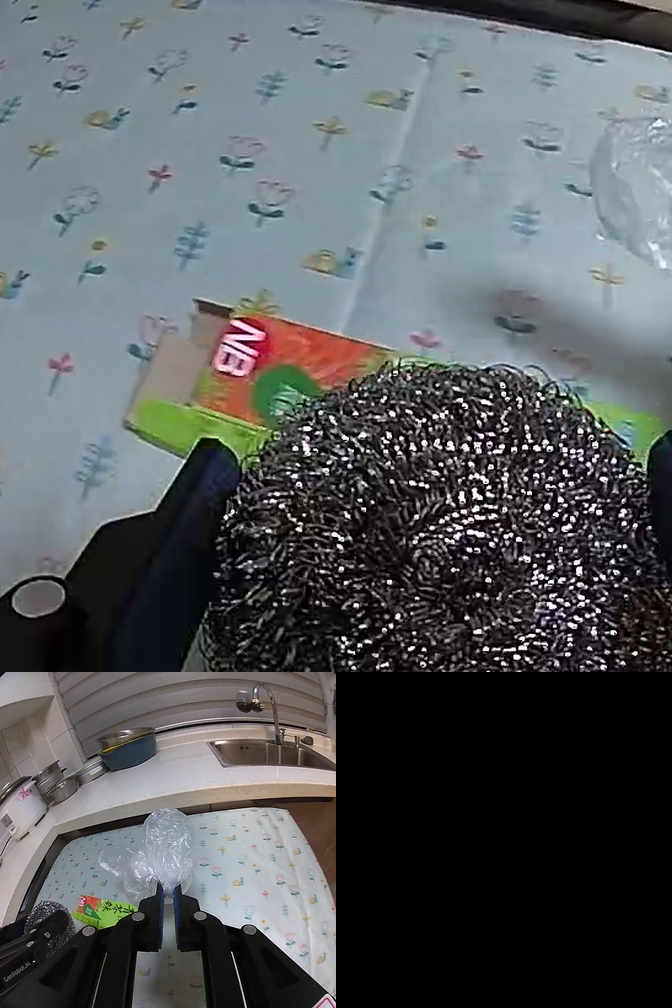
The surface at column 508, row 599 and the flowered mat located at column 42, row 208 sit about 27.3 centimetres from each other.
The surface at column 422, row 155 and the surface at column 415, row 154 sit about 0.3 centimetres from each other.
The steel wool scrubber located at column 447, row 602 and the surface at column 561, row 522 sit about 2.1 centimetres from each other.
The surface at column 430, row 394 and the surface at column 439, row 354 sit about 15.5 centimetres from each other.
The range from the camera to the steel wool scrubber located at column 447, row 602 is 10.1 centimetres.
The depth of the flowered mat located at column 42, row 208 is 31.0 centimetres.
